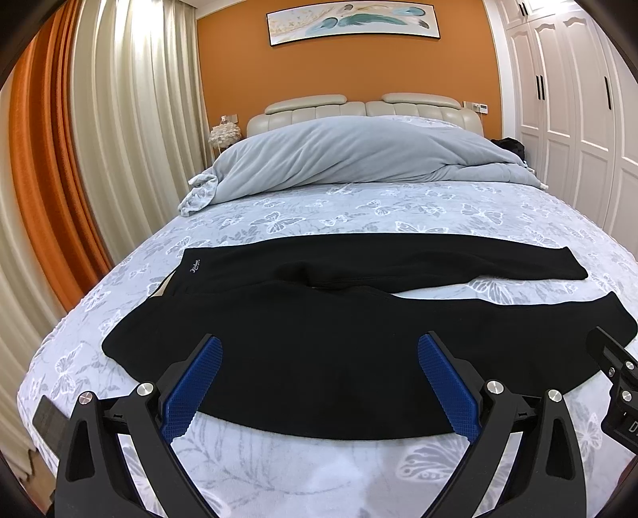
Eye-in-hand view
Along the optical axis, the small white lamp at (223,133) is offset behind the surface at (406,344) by one hundred fifty-four centimetres.
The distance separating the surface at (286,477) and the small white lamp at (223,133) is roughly two hundred twenty-eight centimetres.
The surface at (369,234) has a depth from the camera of fifty centimetres.
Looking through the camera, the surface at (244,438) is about twenty centimetres away.
